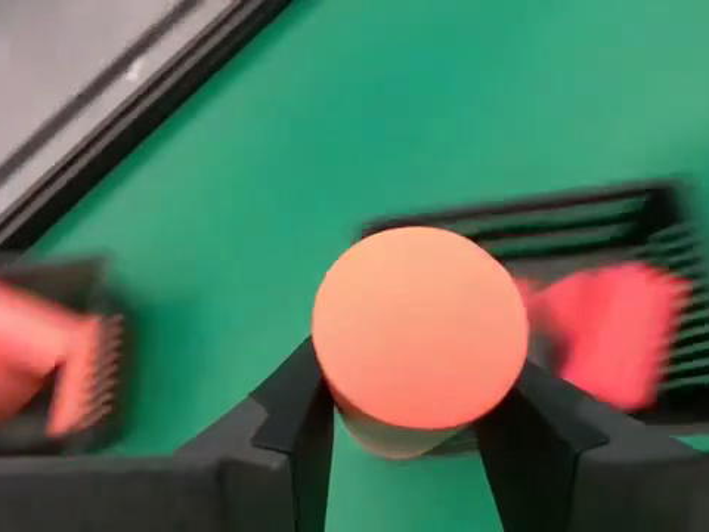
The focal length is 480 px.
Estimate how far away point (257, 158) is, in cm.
32.5
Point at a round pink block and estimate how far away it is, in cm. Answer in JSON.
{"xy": [421, 328], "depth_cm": 7.0}
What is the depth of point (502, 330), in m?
0.070
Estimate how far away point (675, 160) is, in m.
0.277
